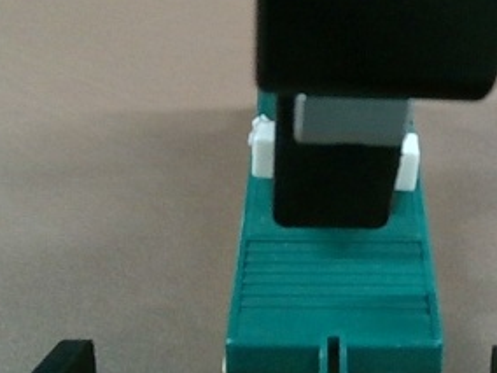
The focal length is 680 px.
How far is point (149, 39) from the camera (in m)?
0.28
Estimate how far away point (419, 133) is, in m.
0.23
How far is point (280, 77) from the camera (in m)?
0.10
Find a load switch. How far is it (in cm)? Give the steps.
Location: (333, 303)
Opposite edges: (237, 254), (434, 272)
Apparent span = √((434 - 237)² + (272 - 254)²) = 198 px
Actual span ≈ 4.2 cm
Distance = focal length · actual span / apparent span = 680 · 4.2 / 198 = 14.4 cm
